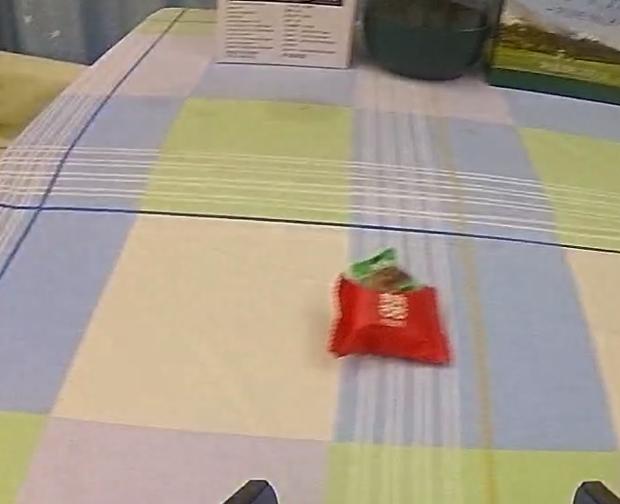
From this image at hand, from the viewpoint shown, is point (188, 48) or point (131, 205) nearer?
point (131, 205)

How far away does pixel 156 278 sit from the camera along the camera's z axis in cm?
41.0

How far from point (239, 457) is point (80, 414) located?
88mm

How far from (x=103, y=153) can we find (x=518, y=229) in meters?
0.32

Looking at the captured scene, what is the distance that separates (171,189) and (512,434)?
0.960ft

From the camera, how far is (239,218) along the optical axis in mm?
459

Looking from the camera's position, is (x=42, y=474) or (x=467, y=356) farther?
(x=467, y=356)

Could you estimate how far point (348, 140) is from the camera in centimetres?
54.4

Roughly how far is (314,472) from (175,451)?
6.8 centimetres

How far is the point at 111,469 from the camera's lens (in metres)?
0.30

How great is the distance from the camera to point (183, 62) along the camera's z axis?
0.66 meters

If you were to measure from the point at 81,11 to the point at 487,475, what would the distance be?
1.18m

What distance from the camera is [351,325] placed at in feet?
1.14

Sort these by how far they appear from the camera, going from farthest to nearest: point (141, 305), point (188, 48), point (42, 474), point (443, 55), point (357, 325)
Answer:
point (188, 48) → point (443, 55) → point (141, 305) → point (357, 325) → point (42, 474)

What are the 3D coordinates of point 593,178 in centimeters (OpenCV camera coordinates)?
(23.1, -6.5, 52.4)

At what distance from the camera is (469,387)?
34.7 centimetres

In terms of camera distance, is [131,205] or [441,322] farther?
[131,205]

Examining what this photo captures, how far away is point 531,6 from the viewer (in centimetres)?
60.6

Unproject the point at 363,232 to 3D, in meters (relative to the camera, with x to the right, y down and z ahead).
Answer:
(0.035, -0.013, 0.451)

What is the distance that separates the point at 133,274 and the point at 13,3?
1060 millimetres

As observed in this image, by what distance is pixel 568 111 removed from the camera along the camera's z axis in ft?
2.04

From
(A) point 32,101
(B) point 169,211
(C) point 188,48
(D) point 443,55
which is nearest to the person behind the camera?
(B) point 169,211

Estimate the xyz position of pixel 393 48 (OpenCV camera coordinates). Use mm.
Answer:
(76, -201, 642)
